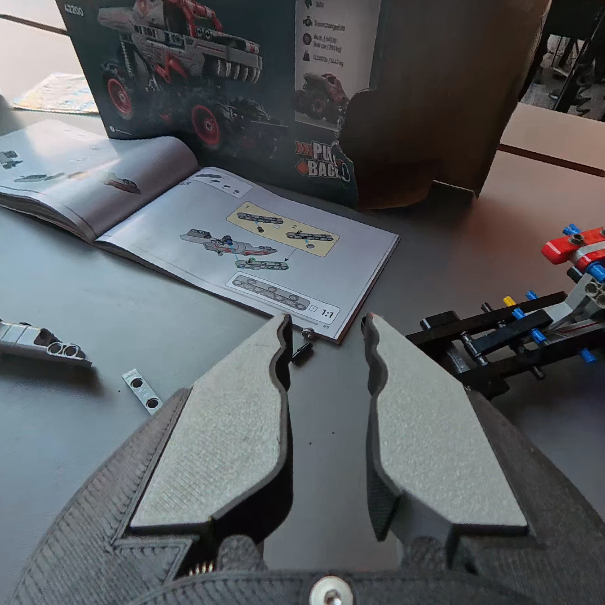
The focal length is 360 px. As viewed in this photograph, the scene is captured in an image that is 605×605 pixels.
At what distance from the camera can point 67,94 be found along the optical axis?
0.48 m

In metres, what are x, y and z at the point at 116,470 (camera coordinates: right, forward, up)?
(-0.037, 0.071, -0.034)

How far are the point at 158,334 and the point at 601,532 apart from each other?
221 mm

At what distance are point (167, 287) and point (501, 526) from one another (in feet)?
0.78

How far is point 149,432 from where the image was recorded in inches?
3.17

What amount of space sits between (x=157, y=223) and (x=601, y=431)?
1.053 ft

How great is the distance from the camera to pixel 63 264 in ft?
0.88

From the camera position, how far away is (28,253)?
277mm

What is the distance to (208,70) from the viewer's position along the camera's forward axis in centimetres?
30.8

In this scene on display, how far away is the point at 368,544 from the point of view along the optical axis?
142 millimetres

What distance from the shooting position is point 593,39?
135.6cm

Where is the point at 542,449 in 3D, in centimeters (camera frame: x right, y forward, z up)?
(12.7, 17.2, -7.9)

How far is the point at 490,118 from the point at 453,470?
1.074 ft

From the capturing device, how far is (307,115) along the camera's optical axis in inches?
11.64

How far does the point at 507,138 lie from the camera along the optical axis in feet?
1.47

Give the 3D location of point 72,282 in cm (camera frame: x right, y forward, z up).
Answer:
(-15.0, 25.7, 0.9)

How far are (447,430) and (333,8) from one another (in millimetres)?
268

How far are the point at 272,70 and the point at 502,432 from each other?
29.1 centimetres
